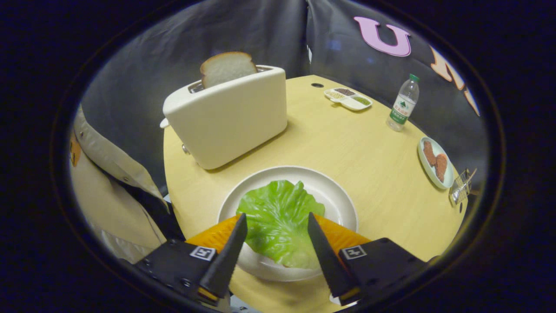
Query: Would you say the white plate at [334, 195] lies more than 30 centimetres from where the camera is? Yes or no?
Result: No.
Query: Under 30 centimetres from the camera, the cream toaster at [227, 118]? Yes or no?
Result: Yes.
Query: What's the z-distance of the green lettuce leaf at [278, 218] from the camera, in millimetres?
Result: 151 millimetres.
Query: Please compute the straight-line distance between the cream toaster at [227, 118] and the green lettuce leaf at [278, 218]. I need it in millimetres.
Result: 171 millimetres.
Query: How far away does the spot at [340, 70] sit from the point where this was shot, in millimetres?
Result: 542 millimetres.
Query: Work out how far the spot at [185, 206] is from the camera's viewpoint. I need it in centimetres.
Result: 21.9 centimetres.
